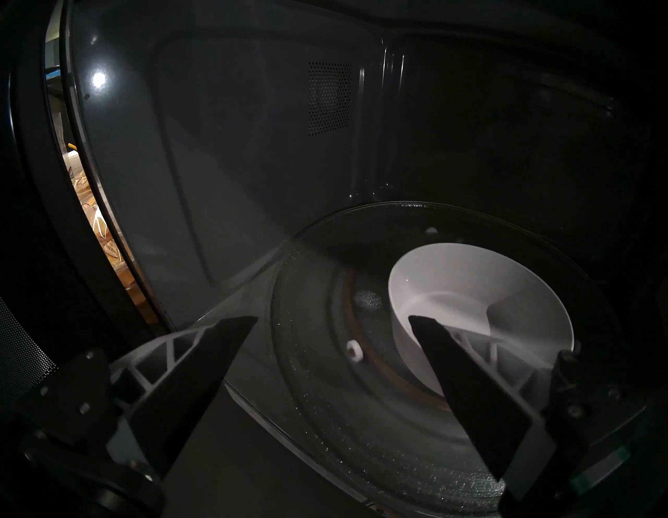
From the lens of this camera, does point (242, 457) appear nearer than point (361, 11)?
Yes

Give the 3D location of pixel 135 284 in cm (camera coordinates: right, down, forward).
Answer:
(-15.4, 2.5, 18.4)

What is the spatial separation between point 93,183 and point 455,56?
1.176 ft

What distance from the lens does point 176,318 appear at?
184 mm

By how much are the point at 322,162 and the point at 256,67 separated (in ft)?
0.402

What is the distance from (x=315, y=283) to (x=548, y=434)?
0.641ft

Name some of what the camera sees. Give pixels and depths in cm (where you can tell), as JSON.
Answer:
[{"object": "small plain white round bowl", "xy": [481, 289], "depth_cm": 19.6}, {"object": "perforated vent panel", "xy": [330, 98], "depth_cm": 24.1}, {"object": "round glass turntable", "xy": [325, 379]}]

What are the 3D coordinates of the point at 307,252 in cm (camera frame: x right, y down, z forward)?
(-2.4, -0.2, 26.0)

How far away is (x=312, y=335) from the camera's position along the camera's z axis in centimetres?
18.5

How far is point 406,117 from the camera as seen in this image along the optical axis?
0.326m

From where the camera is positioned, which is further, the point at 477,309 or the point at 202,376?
the point at 477,309

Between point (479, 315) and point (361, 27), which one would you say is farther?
point (361, 27)

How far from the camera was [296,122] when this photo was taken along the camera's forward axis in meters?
0.217

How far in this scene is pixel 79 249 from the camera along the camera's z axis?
0.113 m

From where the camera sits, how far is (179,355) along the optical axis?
7.5 cm

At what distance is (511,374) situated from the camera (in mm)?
67

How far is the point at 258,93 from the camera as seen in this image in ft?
0.568

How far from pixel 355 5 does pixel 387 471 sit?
1.089ft
